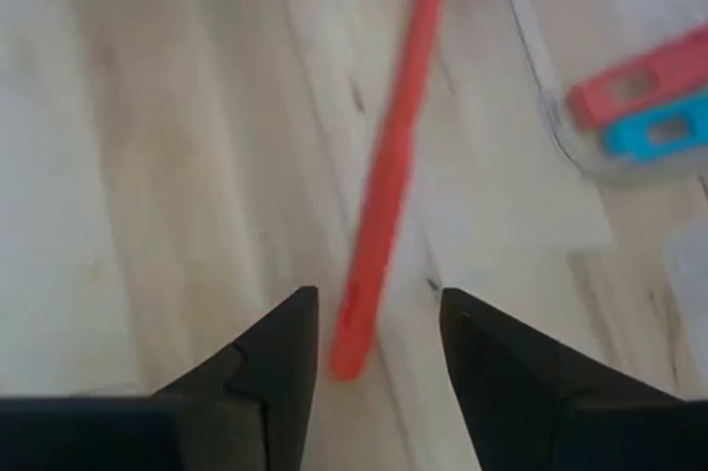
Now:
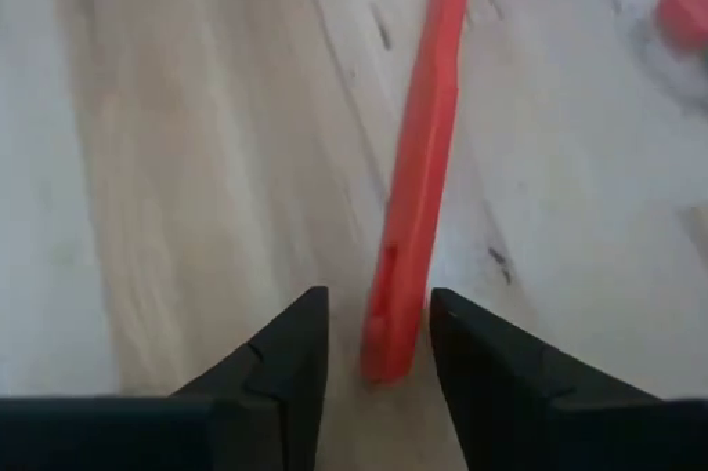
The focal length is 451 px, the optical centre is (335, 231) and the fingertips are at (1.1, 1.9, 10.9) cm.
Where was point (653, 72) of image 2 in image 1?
[561, 147]
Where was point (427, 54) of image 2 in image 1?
[391, 125]
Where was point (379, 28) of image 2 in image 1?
[354, 94]
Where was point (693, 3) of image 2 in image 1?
[593, 98]
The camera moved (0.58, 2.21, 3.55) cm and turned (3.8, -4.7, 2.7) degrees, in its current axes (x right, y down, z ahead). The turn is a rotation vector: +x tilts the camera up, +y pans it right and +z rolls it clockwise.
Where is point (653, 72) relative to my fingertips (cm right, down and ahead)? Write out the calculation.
In image 1: (561, 147)
Lens distortion: small
Without the rotation = (561, 147) rotated by (-3.8, 4.7, -2.7) degrees = (603, 163)
Shift in y = 163 - 72 = 91 px
Pixels from centre = 163 - 231 = -68 px
Depth = (focal length * move down - pixels from centre * move ahead) / shift = (451 * 2.21 - (-68) * 3.55) / 91 = (996.71 - (-241.4)) / 91 = 1238.11 / 91 = 13.6 cm
Right of the camera ~ 9.7 cm
Down from the camera ~ -4.9 cm
Offset = (right, down, depth) - fingertips = (9.7, -4.9, 13.6) - (1.1, 1.9, 10.9) = (8.6, -6.8, 2.7) cm
Between the fingers? no
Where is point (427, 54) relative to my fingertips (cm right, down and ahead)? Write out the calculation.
In image 1: (391, 125)
Lens distortion: small
Without the rotation = (391, 125) rotated by (-3.8, 4.7, -2.7) degrees = (424, 152)
Shift in y = 152 - 54 = 98 px
Pixels from centre = 152 - 231 = -79 px
Depth = (focal length * move down - pixels from centre * move ahead) / shift = (451 * 2.21 - (-79) * 3.55) / 98 = (996.71 - (-280.45)) / 98 = 1277.16 / 98 = 13.0 cm
Right of the camera = (x - centre x) * depth / focal length = (427 - 335) * 13.0 / 451 = 2.7 cm
Down from the camera = (y - centre y) * depth / focal length = (54 - 231) * 13.0 / 451 = -5.1 cm
Offset = (right, down, depth) - fingertips = (2.7, -5.1, 13.0) - (1.1, 1.9, 10.9) = (1.6, -7.0, 2.1) cm
Between the fingers? no
